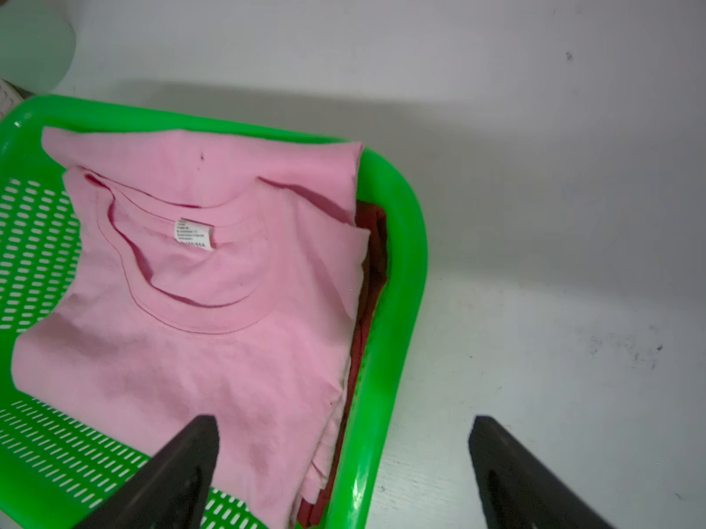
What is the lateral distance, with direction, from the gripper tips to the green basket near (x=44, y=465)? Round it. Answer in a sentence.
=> The side-to-side move that centers the gripper on the green basket near (x=44, y=465) is 8 inches to the left.
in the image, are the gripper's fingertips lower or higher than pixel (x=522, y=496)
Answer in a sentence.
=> The gripper's fingertips are higher in the image.
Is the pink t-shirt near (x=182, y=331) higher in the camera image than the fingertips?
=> Yes.
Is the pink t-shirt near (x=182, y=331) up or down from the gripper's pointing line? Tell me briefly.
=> The gripper should go down.
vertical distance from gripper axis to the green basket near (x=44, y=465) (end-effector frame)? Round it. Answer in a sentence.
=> The gripper's vertical error to the green basket near (x=44, y=465), expressed in its own frame, is 5 inches down.
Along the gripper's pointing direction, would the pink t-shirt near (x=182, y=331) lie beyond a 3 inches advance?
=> yes
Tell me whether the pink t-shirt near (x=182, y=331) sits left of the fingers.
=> yes
